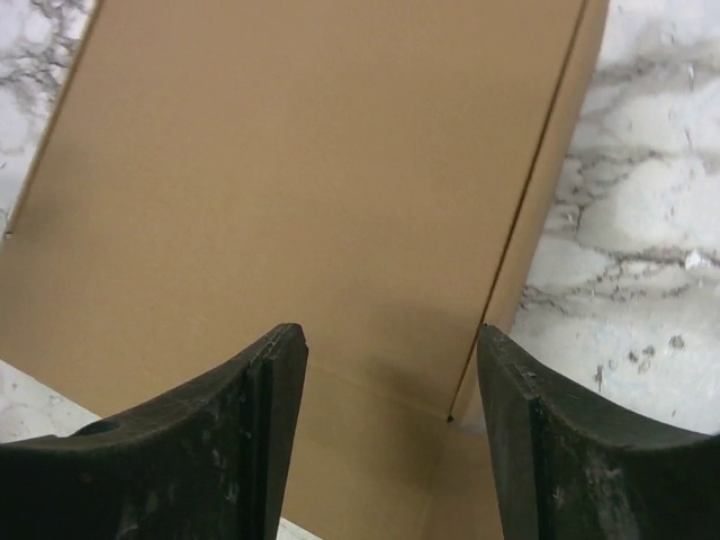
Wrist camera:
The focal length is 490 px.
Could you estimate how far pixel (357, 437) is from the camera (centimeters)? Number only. 18
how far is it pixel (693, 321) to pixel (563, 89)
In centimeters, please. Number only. 11
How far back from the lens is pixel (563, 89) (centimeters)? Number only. 17
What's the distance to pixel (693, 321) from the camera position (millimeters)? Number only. 196
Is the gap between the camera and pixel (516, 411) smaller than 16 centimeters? yes
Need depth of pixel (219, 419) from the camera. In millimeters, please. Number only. 84
